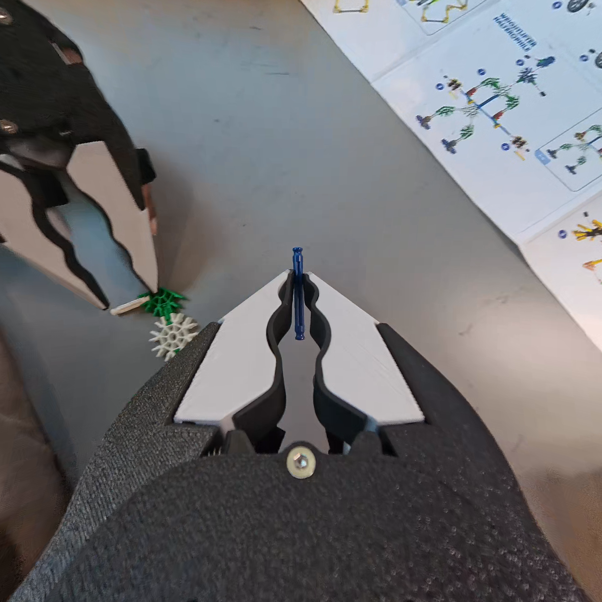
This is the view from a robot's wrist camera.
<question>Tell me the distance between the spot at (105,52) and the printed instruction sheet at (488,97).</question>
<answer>They're about 36.5 centimetres apart.</answer>
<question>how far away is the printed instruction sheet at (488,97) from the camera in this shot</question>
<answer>The depth is 21.7 centimetres.</answer>
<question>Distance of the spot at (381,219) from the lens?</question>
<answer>That's 20.8 centimetres.</answer>
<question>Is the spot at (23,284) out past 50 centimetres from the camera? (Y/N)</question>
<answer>N</answer>
